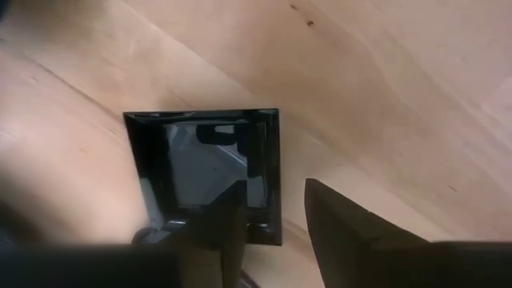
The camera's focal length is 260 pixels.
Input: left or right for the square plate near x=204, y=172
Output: left
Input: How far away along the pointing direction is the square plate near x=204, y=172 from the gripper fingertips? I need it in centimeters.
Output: ~1.6 cm
